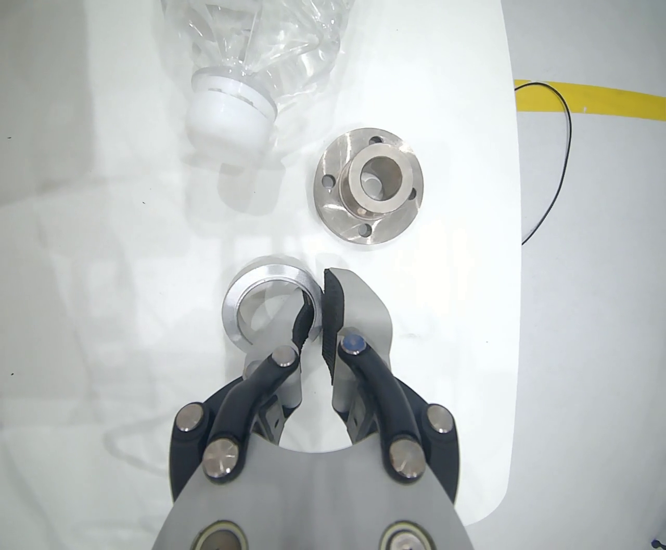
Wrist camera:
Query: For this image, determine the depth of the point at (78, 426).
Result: 14.1 cm.
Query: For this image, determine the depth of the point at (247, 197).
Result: 13.4 cm.
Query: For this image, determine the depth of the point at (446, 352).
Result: 15.2 cm.
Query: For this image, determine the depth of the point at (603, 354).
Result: 92.0 cm.
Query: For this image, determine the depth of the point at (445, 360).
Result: 15.3 cm.
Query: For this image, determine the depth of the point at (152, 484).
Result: 14.9 cm.
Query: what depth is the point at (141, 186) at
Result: 12.7 cm.
